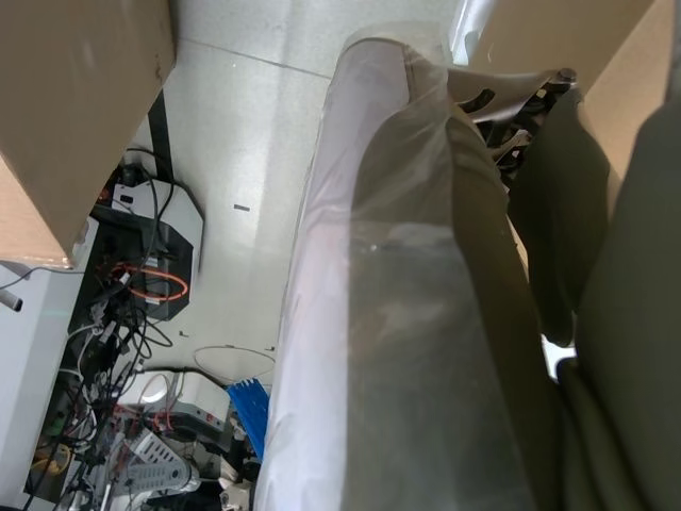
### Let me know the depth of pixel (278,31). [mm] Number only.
676

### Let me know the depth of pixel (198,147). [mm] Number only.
888

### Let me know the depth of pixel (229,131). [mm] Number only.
848

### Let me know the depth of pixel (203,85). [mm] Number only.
769

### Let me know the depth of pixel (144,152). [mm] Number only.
909

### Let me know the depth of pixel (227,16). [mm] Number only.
665

